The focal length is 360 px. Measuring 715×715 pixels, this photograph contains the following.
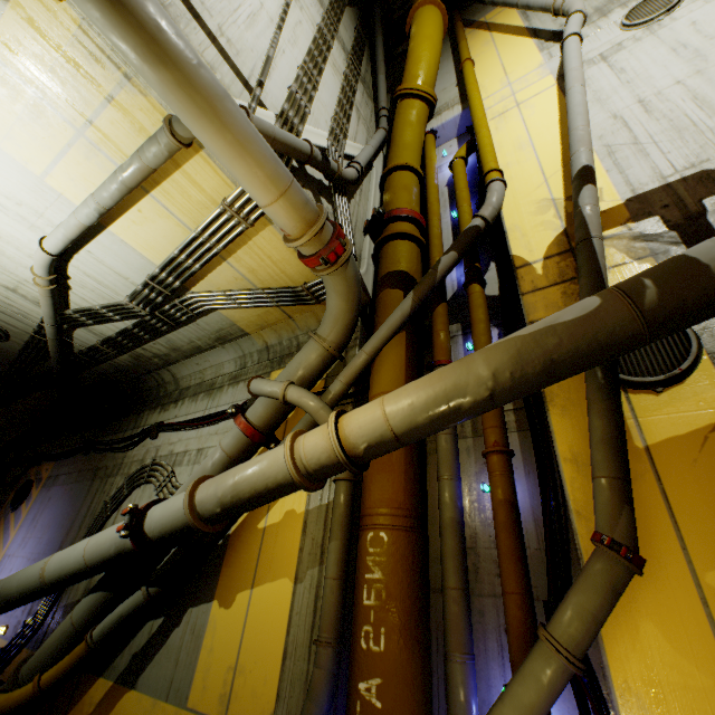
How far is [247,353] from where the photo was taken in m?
7.12

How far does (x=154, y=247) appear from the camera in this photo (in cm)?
521

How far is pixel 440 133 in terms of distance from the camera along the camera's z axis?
8086 mm

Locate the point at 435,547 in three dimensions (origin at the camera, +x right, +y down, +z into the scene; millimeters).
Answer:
(853, 2092, 3926)

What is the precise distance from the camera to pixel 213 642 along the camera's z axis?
4297 millimetres

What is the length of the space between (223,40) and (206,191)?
1874mm

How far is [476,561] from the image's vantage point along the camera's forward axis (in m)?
3.65

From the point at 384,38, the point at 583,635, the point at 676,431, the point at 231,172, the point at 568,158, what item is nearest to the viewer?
the point at 583,635

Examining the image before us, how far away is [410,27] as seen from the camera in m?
8.45

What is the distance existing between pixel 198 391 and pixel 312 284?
13.0ft

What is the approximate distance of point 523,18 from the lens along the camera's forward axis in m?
8.34

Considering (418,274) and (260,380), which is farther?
(418,274)

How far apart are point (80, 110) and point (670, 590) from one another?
6740 mm

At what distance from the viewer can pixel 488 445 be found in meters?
3.78

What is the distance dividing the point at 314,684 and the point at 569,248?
5.38 meters

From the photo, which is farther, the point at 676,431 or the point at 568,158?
the point at 568,158

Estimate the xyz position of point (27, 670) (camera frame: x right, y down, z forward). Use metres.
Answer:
(-4.40, 4.18, 4.77)

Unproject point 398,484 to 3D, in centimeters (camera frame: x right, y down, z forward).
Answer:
(44, 136, 384)

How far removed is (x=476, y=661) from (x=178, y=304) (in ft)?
20.3

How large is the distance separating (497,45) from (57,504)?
15.0 meters

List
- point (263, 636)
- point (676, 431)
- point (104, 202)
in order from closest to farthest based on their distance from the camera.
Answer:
1. point (676, 431)
2. point (263, 636)
3. point (104, 202)

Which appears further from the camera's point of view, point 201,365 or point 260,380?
point 201,365

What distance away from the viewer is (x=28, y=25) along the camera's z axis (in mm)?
3186
